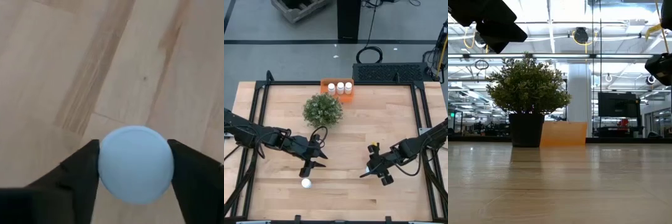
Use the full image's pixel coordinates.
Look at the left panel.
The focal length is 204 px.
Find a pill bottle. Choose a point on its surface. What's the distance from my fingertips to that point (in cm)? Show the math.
Where the fingertips would meet: pixel (132, 147), depth ~ 10.9 cm
Pill bottle: pixel (135, 163), depth ~ 9.3 cm
Ahead = object depth - fingertip depth = 9.3 - 10.9 = -1.6 cm
Right of the fingertips ~ 0.0 cm
Down from the fingertips ~ 0.4 cm
Distance = sqrt(ahead**2 + right**2 + down**2) = sqrt((-1.6)**2 + 0.0**2 + 0.4**2) = 1.6 cm
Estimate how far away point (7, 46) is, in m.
0.18
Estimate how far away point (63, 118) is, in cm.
16.7
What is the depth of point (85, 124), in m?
0.17
